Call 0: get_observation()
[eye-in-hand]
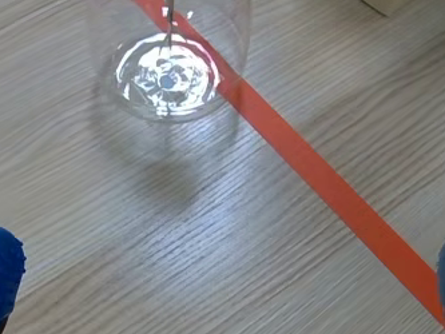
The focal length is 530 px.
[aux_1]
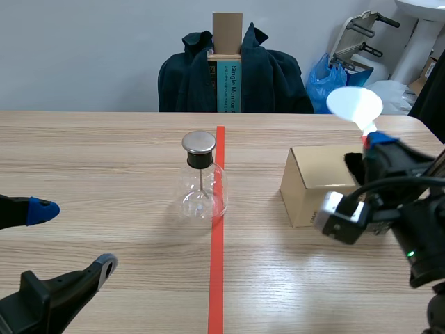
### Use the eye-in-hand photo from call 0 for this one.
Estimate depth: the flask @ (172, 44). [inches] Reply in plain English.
Roughly 11.2 inches from the viewpoint.

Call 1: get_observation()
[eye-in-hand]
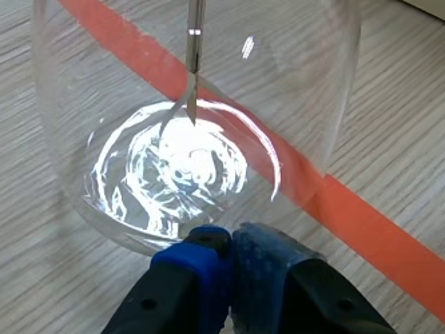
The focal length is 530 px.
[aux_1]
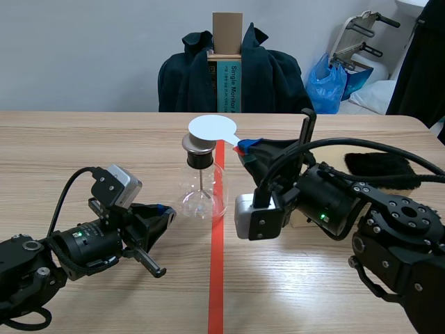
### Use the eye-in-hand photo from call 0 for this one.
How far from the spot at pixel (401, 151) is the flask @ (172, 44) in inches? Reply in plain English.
The distance is about 6.2 inches.

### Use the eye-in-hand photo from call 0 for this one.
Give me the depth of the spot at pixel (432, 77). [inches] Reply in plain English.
Approximately 14.6 inches.

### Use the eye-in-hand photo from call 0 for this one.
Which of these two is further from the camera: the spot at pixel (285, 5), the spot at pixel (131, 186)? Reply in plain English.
I think the spot at pixel (285, 5).

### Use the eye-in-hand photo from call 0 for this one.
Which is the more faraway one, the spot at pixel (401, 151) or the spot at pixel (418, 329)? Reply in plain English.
The spot at pixel (401, 151) is more distant.

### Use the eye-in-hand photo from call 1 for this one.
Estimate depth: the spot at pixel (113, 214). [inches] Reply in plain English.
It's about 6.7 inches away.

